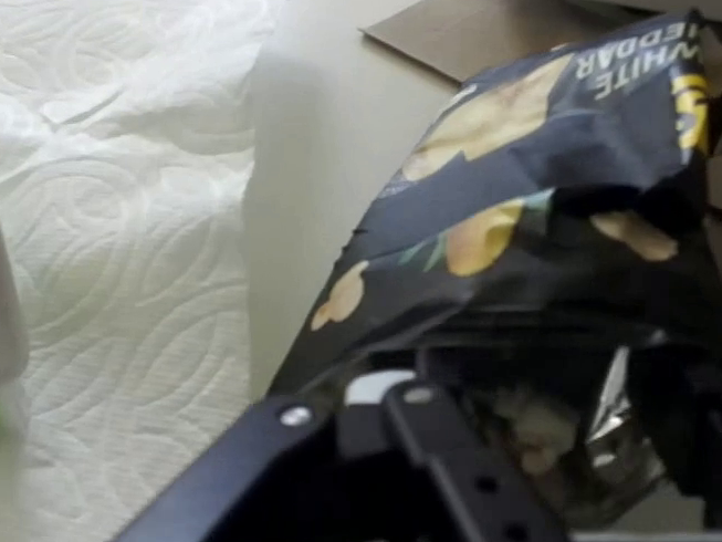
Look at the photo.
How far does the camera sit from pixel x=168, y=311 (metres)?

0.195 metres

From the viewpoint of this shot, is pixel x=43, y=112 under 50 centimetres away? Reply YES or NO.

YES

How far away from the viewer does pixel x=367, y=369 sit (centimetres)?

14.5 centimetres

